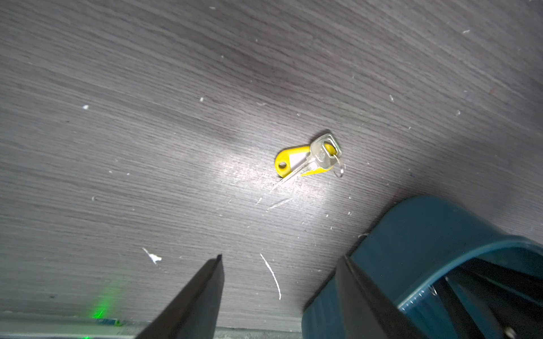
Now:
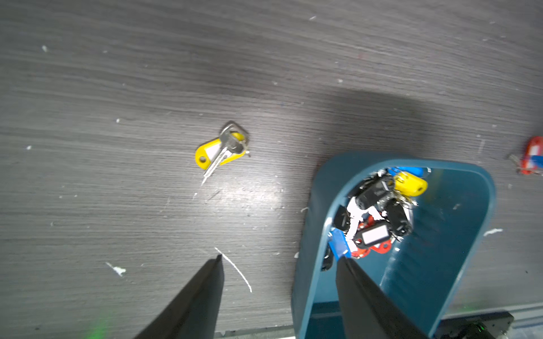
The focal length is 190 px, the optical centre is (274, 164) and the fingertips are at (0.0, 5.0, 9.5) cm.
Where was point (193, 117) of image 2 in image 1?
[289, 115]
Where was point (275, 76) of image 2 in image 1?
[395, 90]
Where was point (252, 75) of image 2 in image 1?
[371, 83]
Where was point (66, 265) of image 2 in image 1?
[99, 243]
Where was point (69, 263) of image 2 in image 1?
[102, 242]
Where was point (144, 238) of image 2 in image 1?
[191, 232]
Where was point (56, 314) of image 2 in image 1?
[76, 287]
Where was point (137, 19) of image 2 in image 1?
out of view
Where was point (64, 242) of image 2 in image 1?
[102, 220]
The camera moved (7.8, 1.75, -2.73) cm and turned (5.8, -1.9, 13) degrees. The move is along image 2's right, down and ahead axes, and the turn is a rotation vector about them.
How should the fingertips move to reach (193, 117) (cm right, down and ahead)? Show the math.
In image 1: (289, 115)
Lens distortion: small
With the camera's turn undone = (289, 115) rotated by (-5.8, 1.9, -13) degrees = (286, 132)
Parallax in x = 286 − 193 = 93 px
Pixels from centre = 286 − 274 = 12 px
Depth = (focal length × move right − pixels from centre × move ahead) / parallax = (190 × 7.8 − 12 × (-2.73)) / 93 = (1482 − (-32.76)) / 93 = 1514.76 / 93 = 16.3 cm
Right of the camera ≈ -6.9 cm
Down from the camera ≈ -3.8 cm
From the fingertips = (right, down, depth) − fingertips = (-6.9, -3.8, 16.3) − (0.0, 5.0, 9.5) = (-6.9, -8.8, 6.8) cm
Between the fingers? no
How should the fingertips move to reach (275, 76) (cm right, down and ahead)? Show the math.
In image 1: (395, 90)
Lens distortion: small
With the camera's turn undone = (395, 90) rotated by (-5.8, 1.9, -13) degrees = (381, 85)
Parallax in x = 381 − 275 = 106 px
Pixels from centre = 381 − 274 = 107 px
Depth = (focal length × move right − pixels from centre × move ahead) / parallax = (190 × 7.8 − 107 × (-2.73)) / 106 = (1482 − (-292.11)) / 106 = 1774.11 / 106 = 16.7 cm
Right of the camera ≈ 0.1 cm
Down from the camera ≈ -7.2 cm
From the fingertips = (right, down, depth) − fingertips = (0.1, -7.2, 16.7) − (0.0, 5.0, 9.5) = (0.1, -12.2, 7.2) cm
Between the fingers? no
